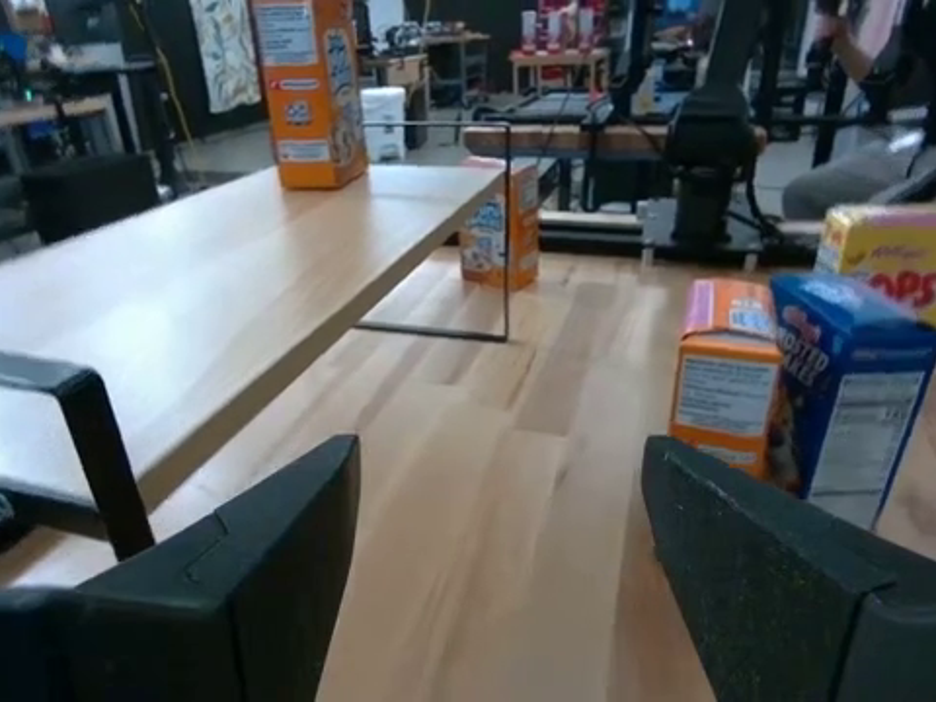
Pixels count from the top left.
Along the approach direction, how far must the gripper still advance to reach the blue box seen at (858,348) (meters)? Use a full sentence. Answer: Projected onto the approach axis, the distance from the fingertips to the blue box seen at (858,348) comes to 0.158 m.
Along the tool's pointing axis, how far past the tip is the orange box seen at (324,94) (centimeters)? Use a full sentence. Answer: The remaining forward travel before the fingers are even with the orange box seen at (324,94) is 34.1 cm.
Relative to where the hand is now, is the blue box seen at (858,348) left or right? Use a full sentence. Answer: To reach the blue box seen at (858,348), the hand has to go right.
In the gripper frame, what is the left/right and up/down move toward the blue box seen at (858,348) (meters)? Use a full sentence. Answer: To center the blue box seen at (858,348) on the tool axis, the gripper moves 0.163 m to the right and 0.033 m down.
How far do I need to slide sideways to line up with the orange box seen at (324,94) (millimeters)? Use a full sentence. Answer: The sideways correction needed to align the end effector with the orange box seen at (324,94) is 94 mm to the left.
